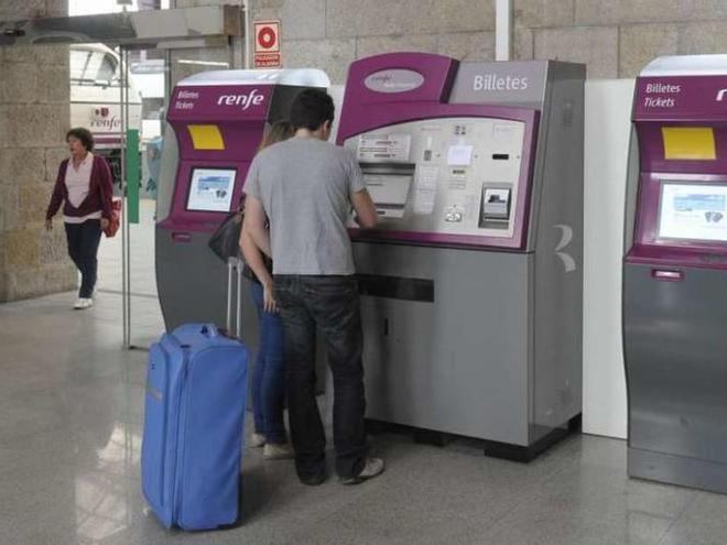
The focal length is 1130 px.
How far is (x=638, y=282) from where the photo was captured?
14.0 ft

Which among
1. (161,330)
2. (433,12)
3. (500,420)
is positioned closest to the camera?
(500,420)

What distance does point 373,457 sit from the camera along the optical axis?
469cm

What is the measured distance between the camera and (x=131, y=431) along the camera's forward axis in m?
5.12

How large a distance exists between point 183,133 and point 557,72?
213cm

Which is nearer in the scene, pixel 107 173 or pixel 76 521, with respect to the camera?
pixel 76 521

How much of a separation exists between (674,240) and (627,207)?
216 mm

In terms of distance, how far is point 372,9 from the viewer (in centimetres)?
596

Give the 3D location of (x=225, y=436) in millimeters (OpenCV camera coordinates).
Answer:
(-472, 560, 3840)

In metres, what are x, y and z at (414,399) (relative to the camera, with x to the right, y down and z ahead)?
(0.22, 0.54, 4.84)

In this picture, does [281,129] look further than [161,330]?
No

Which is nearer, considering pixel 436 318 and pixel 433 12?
pixel 436 318

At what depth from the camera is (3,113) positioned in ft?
28.1

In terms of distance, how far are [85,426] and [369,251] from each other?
157cm

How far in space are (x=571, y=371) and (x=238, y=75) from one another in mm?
2299

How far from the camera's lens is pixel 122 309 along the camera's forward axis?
7566mm

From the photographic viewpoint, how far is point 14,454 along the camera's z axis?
4.78 m

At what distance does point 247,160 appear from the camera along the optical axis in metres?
5.65

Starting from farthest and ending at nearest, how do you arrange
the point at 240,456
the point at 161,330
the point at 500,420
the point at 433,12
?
the point at 161,330 > the point at 433,12 > the point at 500,420 > the point at 240,456

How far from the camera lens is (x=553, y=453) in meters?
4.78

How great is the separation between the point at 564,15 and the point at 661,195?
1.37 meters

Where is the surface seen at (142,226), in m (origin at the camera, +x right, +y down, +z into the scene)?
(-1.38, -0.29, 7.05)

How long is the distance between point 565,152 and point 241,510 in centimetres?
200
